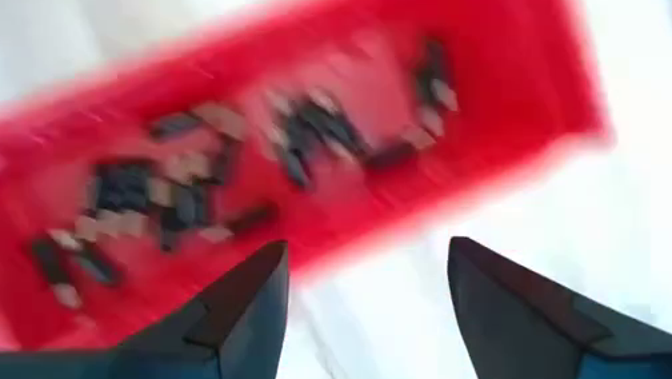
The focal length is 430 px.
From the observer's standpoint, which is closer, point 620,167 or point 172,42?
point 172,42

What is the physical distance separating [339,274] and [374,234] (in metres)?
0.033

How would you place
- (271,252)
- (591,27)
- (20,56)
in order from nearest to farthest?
(271,252)
(20,56)
(591,27)

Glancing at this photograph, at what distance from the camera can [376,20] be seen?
260mm

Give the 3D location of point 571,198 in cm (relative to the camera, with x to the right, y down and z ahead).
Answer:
(16.0, 0.6, 29.6)

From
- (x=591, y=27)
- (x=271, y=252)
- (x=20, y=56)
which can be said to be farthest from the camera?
(x=591, y=27)

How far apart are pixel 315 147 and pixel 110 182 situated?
11.8 cm

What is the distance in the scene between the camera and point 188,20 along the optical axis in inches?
9.52

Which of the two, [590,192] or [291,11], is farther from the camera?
[590,192]

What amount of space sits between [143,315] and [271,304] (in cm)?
20.0

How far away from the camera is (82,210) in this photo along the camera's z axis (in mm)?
243

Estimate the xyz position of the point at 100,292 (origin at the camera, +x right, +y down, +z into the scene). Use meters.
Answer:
(-0.136, 0.060, 0.249)

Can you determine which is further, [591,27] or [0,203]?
[591,27]

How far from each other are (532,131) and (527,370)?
9.50 inches

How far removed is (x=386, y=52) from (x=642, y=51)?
0.179 metres

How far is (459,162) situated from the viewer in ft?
0.913

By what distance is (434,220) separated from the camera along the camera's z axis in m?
0.280

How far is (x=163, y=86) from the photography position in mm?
243

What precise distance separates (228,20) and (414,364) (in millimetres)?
244

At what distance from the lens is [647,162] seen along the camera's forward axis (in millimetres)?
303

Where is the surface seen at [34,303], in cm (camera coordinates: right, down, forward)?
(-17.2, 6.5, 24.3)

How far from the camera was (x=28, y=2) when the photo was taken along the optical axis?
227 millimetres

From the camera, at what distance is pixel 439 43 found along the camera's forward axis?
10.50 inches
